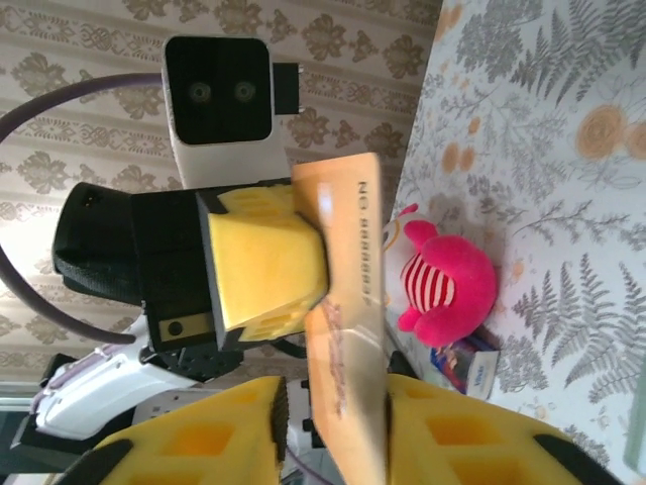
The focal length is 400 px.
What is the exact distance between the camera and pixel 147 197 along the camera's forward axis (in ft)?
0.512

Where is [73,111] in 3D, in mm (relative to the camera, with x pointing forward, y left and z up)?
(597, 387, 200)

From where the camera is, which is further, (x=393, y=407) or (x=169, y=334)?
(x=169, y=334)

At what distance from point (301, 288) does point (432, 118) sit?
20.82 inches

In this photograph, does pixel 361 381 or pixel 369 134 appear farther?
pixel 369 134

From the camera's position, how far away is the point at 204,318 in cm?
17.2

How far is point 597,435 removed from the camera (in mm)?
269

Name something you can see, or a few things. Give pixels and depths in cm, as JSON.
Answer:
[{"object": "pale gold credit card", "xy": [348, 293], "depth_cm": 8.8}]

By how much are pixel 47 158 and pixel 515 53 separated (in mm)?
667

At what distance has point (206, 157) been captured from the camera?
166 millimetres

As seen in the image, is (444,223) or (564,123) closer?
(564,123)

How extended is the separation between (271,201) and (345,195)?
0.155 ft

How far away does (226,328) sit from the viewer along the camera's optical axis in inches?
4.25

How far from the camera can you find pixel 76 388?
34.4 centimetres

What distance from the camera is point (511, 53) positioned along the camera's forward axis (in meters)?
0.405

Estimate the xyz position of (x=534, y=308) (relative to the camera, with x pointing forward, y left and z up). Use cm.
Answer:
(33.6, -17.9, -5.7)

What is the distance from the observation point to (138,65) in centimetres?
59.2

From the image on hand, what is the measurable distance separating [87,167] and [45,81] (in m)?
0.132
